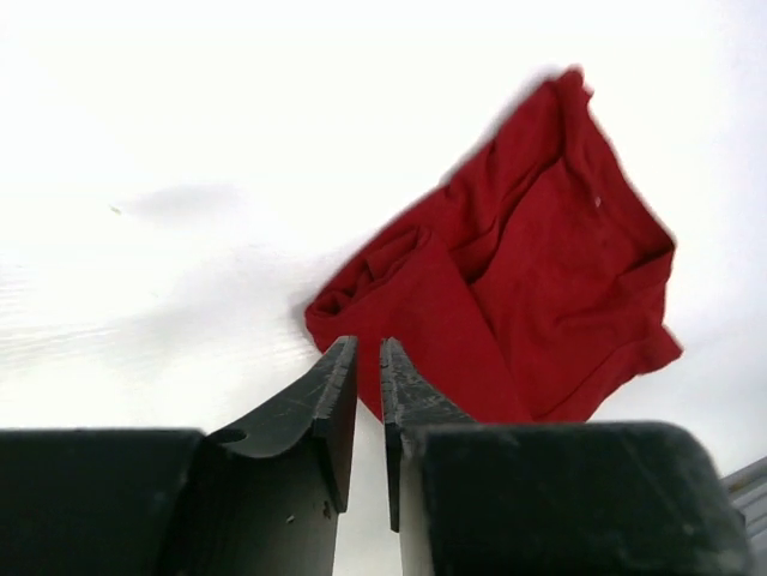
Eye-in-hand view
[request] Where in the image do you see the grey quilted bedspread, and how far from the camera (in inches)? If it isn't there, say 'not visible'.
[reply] not visible
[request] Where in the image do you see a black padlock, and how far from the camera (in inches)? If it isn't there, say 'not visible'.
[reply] not visible
